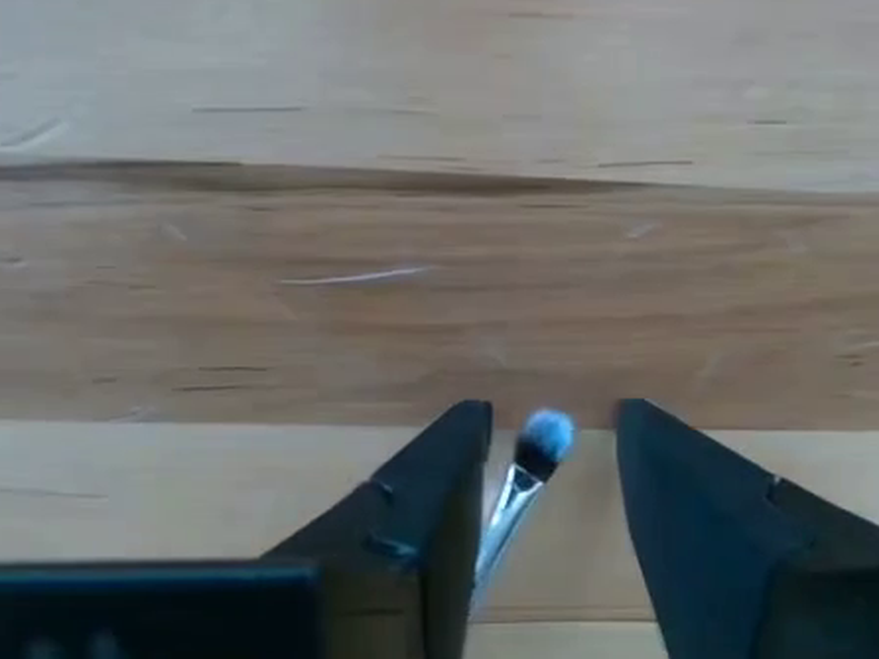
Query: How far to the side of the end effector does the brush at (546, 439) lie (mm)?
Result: Probably 3 mm to the left.
